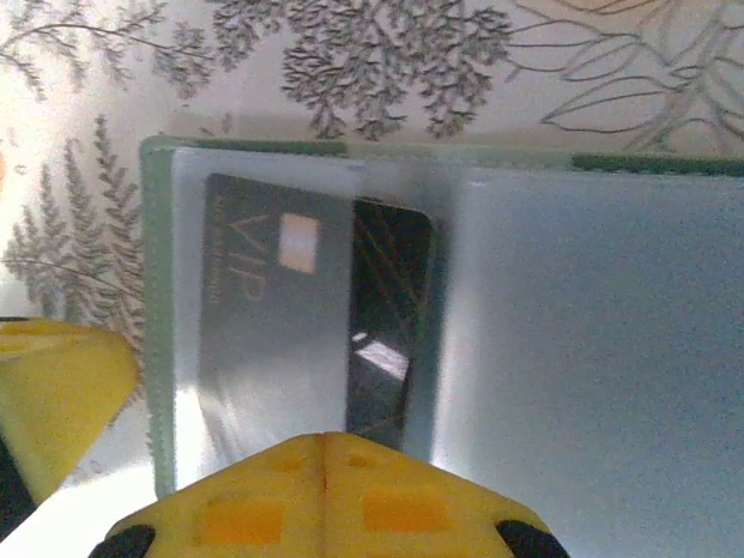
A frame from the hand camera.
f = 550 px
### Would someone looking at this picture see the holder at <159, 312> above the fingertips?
yes

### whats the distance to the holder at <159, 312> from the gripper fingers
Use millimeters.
82 mm

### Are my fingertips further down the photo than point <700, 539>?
no

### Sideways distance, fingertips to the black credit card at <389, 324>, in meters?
right 0.013 m

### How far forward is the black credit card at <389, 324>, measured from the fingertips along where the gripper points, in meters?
0.018 m

